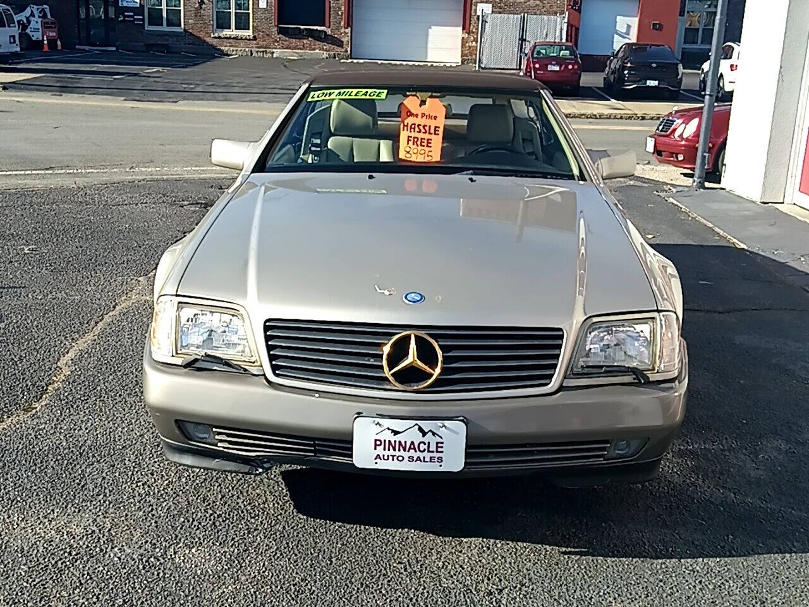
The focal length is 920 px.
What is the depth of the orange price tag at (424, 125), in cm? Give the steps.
Edge pixels: (417, 96), (417, 162)
Real span ≈ 34.0 cm
Span in pixels = 162 − 96 = 66 px
Depth = focal length × real span / span in pixels = 920 × 34.0 / 66 = 473.9 cm
